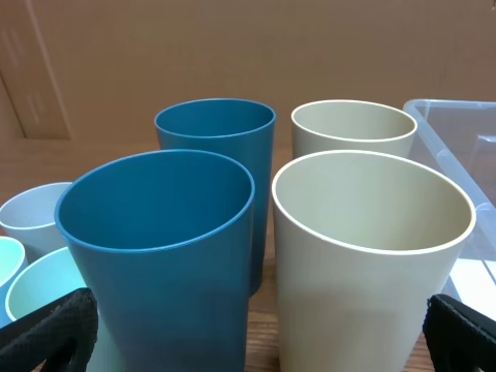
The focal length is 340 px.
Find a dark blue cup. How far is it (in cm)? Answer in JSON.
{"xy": [155, 211], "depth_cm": 20.6}
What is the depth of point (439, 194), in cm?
16.9
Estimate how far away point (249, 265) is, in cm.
17.4
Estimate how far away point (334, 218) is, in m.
0.213
